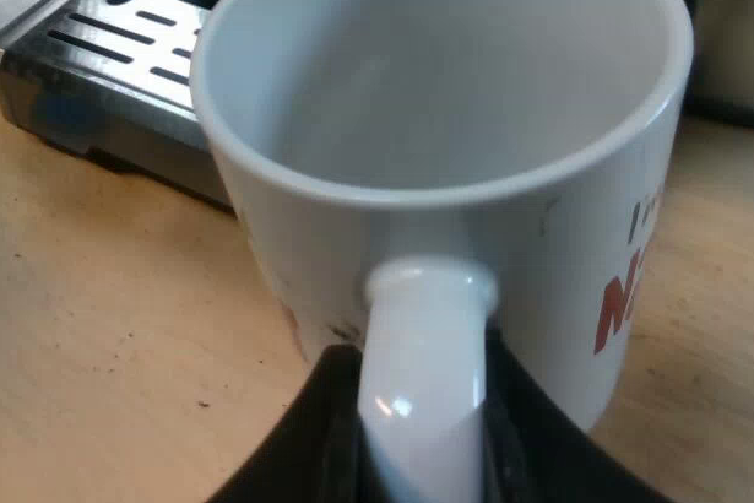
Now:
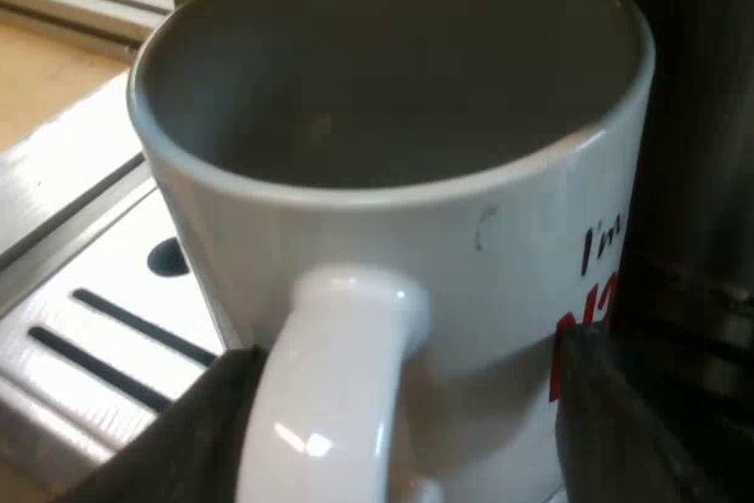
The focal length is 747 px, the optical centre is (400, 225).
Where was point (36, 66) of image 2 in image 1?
out of view
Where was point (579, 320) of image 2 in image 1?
on the gripper
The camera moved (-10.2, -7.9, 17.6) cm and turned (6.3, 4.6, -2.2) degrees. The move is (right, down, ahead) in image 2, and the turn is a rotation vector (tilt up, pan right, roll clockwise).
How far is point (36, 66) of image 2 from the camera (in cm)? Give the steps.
In image 1: out of view, so can't triangulate
Depth ≈ 41.4 cm
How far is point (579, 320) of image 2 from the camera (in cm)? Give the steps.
In image 1: it moves with the camera, so can't triangulate
Depth ≈ 13.0 cm
